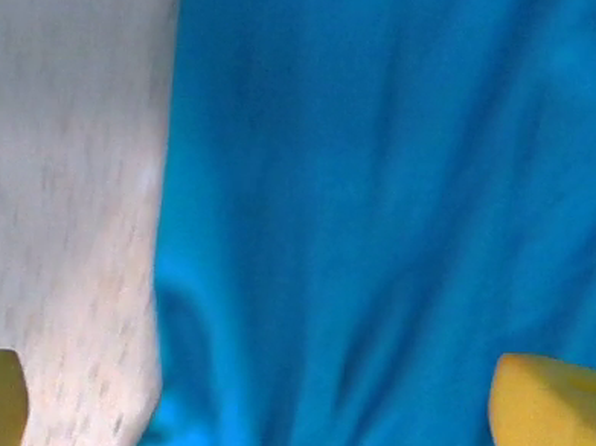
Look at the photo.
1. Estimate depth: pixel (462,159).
about 24.8cm
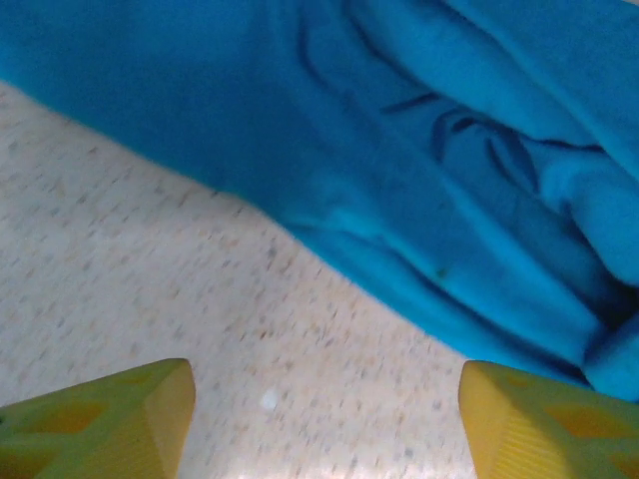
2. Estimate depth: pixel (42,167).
about 17.9cm
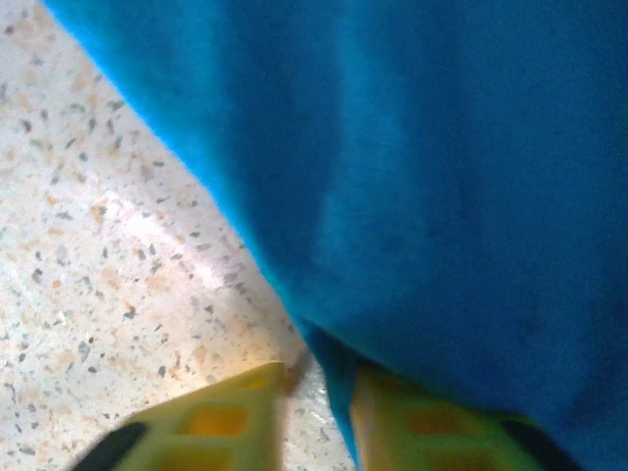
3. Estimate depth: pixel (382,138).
about 6.8cm
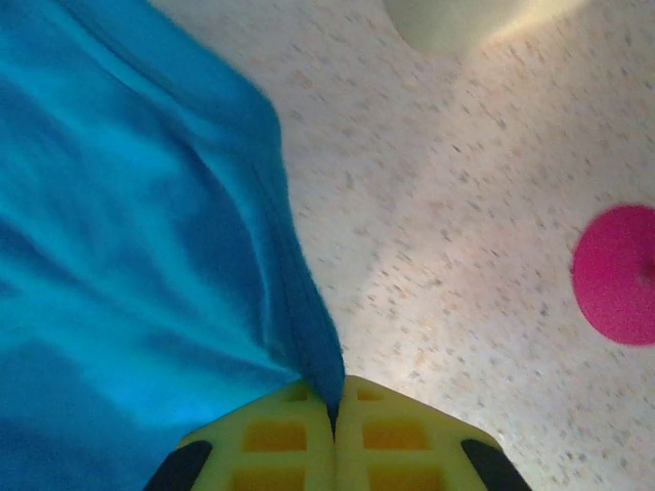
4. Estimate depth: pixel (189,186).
about 17.2cm
